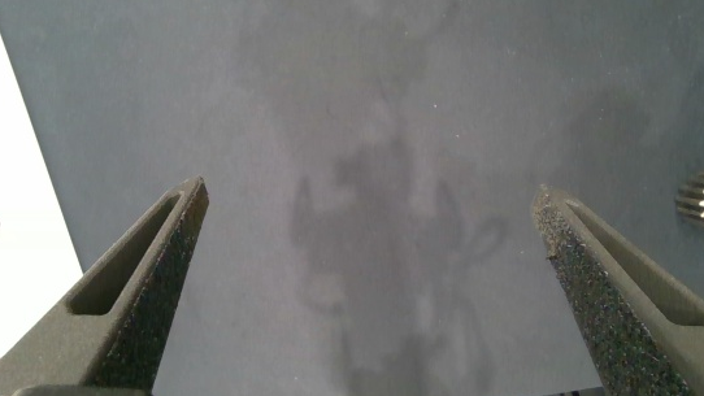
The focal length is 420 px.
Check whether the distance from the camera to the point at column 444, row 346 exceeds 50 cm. no
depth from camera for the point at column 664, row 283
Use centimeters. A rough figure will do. 9 cm
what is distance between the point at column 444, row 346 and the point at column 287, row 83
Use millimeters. 247 mm
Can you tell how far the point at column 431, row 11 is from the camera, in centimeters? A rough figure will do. 32 cm
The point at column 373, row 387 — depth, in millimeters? 357 mm
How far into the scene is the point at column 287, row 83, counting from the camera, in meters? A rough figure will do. 0.33 m
